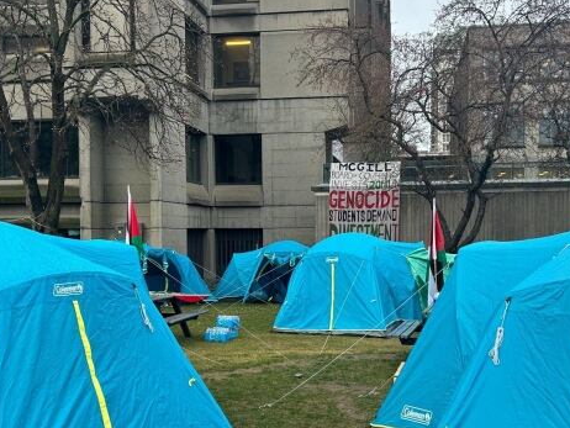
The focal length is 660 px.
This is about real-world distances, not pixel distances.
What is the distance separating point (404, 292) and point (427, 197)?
823 cm

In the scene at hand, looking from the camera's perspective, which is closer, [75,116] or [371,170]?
[75,116]

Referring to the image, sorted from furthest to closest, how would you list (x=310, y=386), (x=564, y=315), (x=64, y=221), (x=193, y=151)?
(x=193, y=151) > (x=64, y=221) > (x=310, y=386) > (x=564, y=315)

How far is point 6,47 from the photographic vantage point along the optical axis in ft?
71.6

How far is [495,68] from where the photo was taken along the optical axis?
775 inches

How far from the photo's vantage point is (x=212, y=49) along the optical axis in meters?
29.2

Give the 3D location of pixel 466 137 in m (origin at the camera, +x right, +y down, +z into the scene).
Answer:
(5.56, -2.32, 20.09)

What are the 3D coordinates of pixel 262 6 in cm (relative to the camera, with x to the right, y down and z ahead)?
(-98, -897, 2911)

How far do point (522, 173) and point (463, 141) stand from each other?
5.68m

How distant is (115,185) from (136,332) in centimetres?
1912

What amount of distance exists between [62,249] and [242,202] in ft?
76.2

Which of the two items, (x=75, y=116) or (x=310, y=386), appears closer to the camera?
(x=310, y=386)

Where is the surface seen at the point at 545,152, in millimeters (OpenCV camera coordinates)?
(10754, -2526, 27043)

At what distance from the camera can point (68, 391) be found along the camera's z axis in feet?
16.6

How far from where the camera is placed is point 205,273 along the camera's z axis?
29.0m

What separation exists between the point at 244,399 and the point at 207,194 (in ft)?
68.5

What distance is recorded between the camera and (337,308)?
14.8 m

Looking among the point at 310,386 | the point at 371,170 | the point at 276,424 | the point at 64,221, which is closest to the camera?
the point at 276,424

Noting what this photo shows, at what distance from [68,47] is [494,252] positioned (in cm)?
1874

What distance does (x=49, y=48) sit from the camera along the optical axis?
47.8 ft

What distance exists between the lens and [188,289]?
20252 millimetres

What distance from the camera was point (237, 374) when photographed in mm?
10214

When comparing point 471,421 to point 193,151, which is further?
point 193,151
